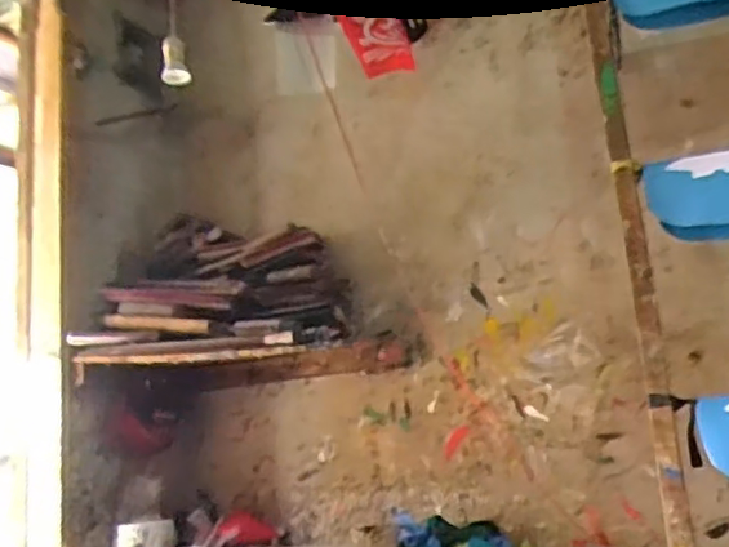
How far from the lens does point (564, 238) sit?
133.6 centimetres

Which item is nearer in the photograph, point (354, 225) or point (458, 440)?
point (458, 440)

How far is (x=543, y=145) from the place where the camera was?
4.548 feet

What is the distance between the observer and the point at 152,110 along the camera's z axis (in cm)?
187.0

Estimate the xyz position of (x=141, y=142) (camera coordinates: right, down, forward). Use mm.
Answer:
(-530, -311, 1842)

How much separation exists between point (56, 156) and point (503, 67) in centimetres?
90.0

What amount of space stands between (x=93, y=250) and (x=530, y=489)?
0.998 m

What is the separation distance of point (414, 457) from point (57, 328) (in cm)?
73.4

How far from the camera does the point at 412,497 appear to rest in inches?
54.49

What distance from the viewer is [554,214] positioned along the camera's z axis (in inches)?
54.17

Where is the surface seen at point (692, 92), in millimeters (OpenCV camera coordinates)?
(522, -289, 1235)

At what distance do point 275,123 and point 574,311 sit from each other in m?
0.729

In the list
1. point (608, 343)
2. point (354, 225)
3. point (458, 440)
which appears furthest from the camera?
point (354, 225)

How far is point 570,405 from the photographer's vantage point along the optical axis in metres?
1.279

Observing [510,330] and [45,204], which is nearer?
[510,330]

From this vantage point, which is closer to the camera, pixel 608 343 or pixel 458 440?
pixel 608 343

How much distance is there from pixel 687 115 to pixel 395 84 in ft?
1.784

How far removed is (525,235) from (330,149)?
43.2 cm

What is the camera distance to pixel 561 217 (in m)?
1.367

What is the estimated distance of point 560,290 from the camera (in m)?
1.303

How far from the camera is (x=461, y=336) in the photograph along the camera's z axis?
1367 mm

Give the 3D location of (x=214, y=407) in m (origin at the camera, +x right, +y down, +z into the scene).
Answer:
(-0.324, 0.289, 1.678)

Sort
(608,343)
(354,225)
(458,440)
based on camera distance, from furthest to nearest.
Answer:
(354,225) > (458,440) > (608,343)
